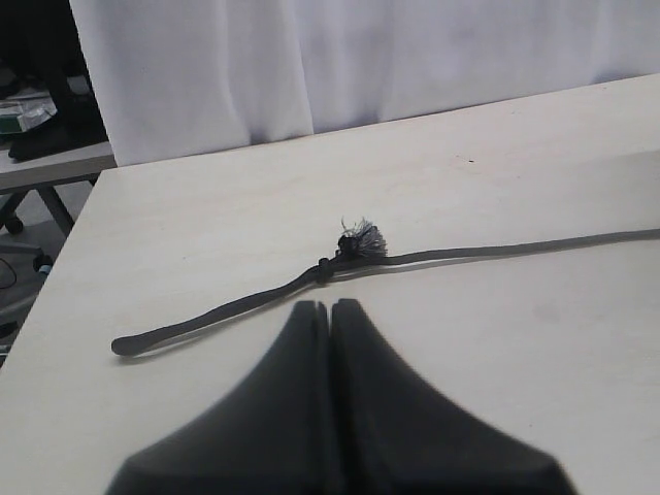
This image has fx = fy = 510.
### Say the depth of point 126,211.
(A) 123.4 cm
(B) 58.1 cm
B

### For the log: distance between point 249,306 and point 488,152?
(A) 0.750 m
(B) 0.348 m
B

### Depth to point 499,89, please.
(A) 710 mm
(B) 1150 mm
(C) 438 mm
A

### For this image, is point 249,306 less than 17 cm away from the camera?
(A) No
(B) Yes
A

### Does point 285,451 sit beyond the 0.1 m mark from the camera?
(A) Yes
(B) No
B

